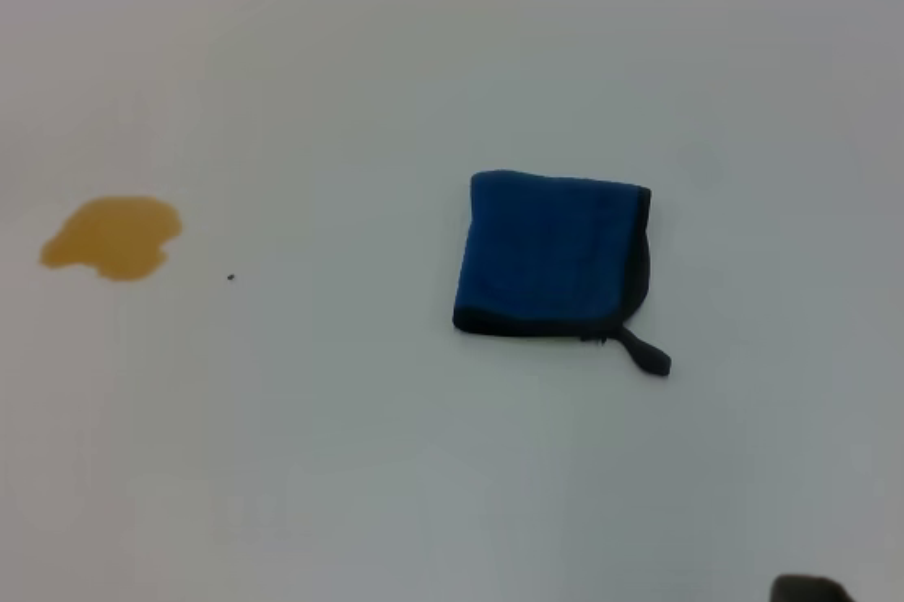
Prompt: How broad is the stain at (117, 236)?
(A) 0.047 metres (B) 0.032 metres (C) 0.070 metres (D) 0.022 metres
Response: (C) 0.070 metres

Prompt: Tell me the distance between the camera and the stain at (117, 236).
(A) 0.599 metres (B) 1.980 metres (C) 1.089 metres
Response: (A) 0.599 metres

